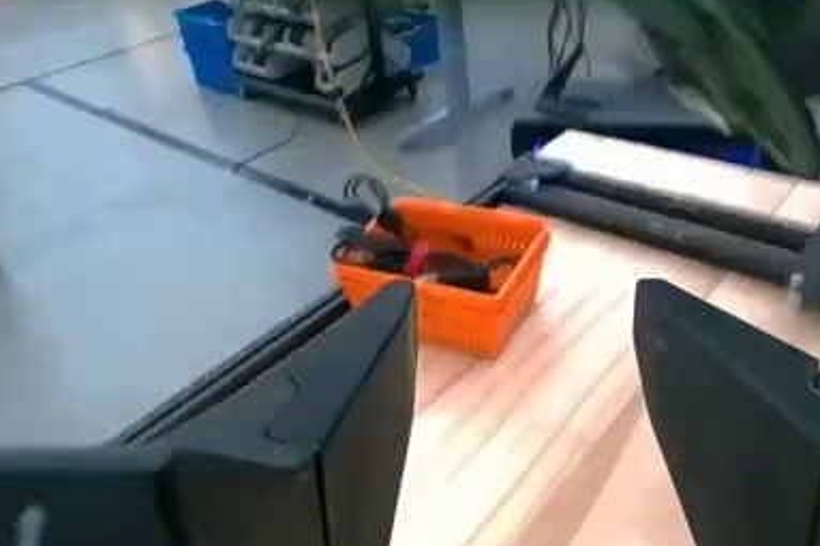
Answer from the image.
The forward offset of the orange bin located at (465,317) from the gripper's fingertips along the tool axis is 36 centimeters.
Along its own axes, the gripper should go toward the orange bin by 1 centimeter to the left and 21 centimeters down.
